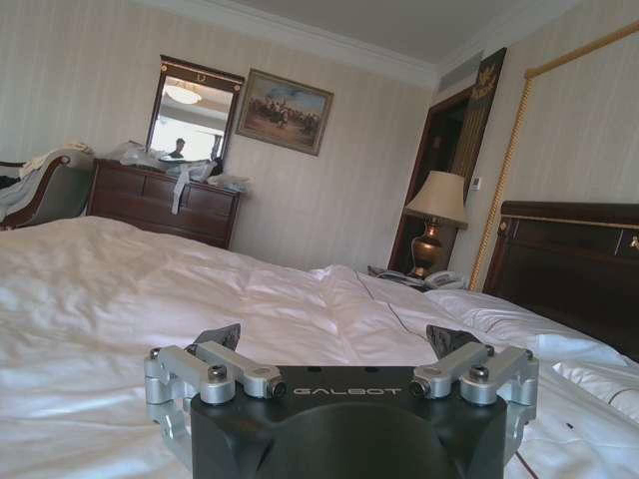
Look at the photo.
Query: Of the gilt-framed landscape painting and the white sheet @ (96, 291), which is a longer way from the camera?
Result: The gilt-framed landscape painting is the more distant one.
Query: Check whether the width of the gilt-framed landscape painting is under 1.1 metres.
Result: Yes
